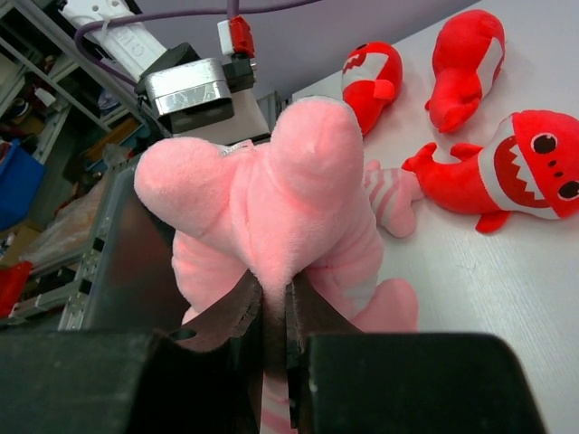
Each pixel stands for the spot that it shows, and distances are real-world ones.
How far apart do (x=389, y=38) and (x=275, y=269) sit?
2.646 feet

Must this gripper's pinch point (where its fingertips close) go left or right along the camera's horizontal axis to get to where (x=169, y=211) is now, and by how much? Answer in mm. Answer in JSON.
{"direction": "left", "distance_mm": 38}

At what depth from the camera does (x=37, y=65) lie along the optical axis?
232.2 cm

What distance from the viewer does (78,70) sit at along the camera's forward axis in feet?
7.85

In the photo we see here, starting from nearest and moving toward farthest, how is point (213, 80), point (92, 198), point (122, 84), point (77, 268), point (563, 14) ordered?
point (213, 80) → point (563, 14) → point (122, 84) → point (77, 268) → point (92, 198)

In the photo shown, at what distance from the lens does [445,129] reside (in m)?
0.49

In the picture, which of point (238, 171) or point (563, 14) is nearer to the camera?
point (238, 171)

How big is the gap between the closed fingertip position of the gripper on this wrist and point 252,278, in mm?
26

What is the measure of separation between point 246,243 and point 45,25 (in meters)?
0.75

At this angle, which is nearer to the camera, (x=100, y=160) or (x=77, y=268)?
(x=77, y=268)

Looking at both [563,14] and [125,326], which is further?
[125,326]

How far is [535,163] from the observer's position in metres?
0.38

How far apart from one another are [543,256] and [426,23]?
1.884 ft

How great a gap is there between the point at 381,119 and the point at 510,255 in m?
0.33

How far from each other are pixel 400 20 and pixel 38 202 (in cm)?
250.8

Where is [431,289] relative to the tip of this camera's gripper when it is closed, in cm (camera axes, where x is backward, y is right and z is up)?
(-30.5, 18.3, -7.0)

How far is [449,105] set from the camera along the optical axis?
503 mm

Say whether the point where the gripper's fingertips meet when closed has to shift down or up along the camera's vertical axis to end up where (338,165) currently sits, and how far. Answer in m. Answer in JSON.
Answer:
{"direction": "up", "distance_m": 0.037}

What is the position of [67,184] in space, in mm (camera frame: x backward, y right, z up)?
(-2626, -1661, 259)

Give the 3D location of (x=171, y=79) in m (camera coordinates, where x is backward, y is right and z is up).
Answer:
(-0.196, -0.066, 0.078)

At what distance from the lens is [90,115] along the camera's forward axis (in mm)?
2464

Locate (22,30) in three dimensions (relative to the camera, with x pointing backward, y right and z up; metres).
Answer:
(-2.268, -1.724, 1.215)

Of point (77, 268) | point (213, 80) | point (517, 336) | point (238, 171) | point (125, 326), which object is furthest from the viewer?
point (77, 268)

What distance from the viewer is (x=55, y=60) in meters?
2.38

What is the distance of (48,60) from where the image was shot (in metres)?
2.38

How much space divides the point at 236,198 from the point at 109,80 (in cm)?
76.2

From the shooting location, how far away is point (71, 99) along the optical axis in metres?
2.35
